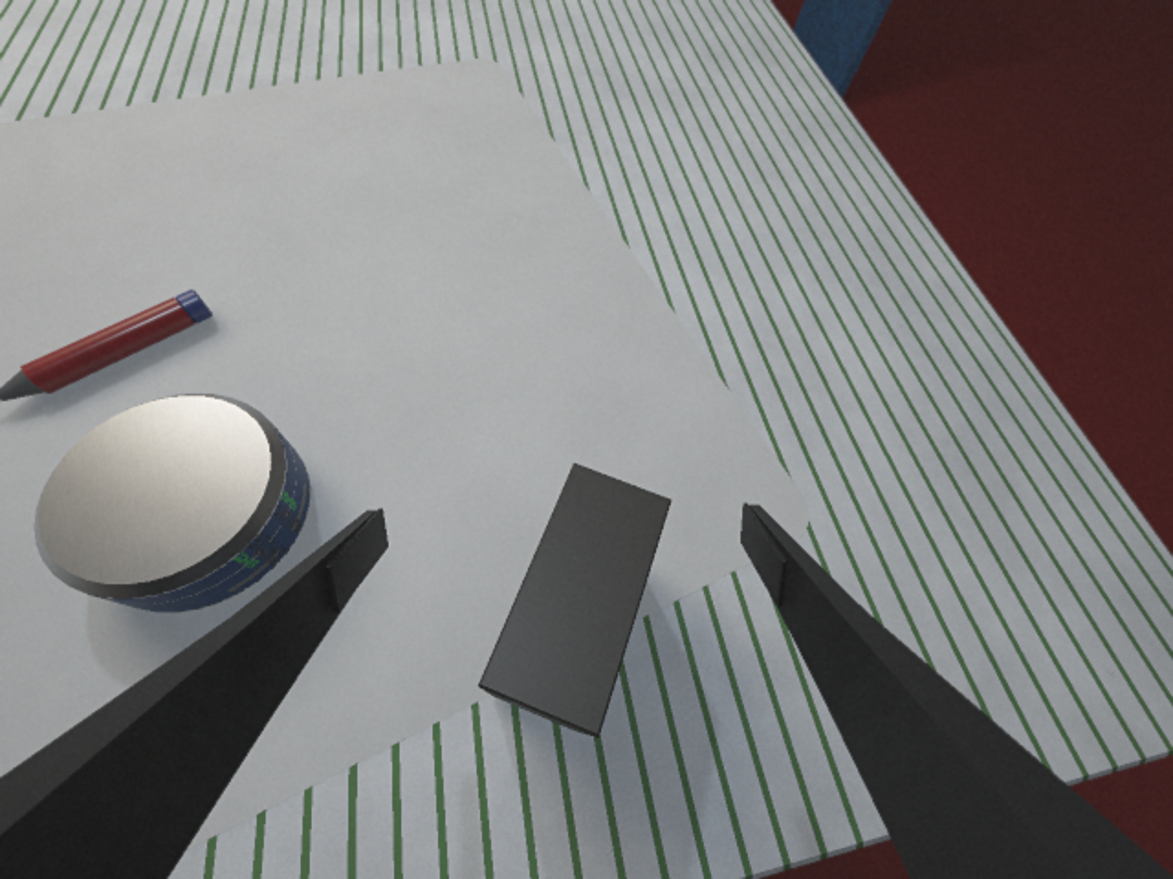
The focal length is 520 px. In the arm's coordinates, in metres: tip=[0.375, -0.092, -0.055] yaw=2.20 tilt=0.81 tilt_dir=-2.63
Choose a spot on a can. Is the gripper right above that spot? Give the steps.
Can: at (173, 504)
Going straight down, the gripper lands at: (561, 533)
Gap right in the image ≈ -0.143 m
Gap up in the image ≈ 0.020 m
Image right, in the arm's axes = (cos(yaw), sin(yaw)) = (cos(2.20), sin(2.20)) = (-0.589, 0.808)
Image up, in the arm's axes = (-sin(yaw), cos(yaw)) = (-0.808, -0.589)
Move = gap right * image right + gap up * image up = -0.143 * (-0.589, 0.808) + 0.020 * (-0.808, -0.589) = (0.068, -0.127) m
New position = tip + move = (0.375, -0.092) + (0.068, -0.127) = (0.443, -0.219) m
Distance to move = sqrt(0.068^2 + (-0.127)^2) = 0.144 m
Lined up (within 0.02 m)? 0.144 >= 0.02, so no
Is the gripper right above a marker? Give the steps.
Marker: at (107, 347)
Going straight down, the gripper lands at: (561, 533)
Gap right in the image ≈ -0.215 m
Gap up in the image ≈ 0.106 m
Image right, in the arm's axes = (cos(yaw), sin(yaw)) = (cos(2.20), sin(2.20)) = (-0.589, 0.808)
Image up, in the arm's axes = (-sin(yaw), cos(yaw)) = (-0.808, -0.589)
Move = gap right * image right + gap up * image up = -0.215 * (-0.589, 0.808) + 0.106 * (-0.808, -0.589) = (0.041, -0.236) m
New position = tip + move = (0.375, -0.092) + (0.041, -0.236) = (0.416, -0.328) m
Distance to move = sqrt(0.041^2 + (-0.236)^2) = 0.240 m
Lined up (within 0.02 m)? 0.240 >= 0.02, so no
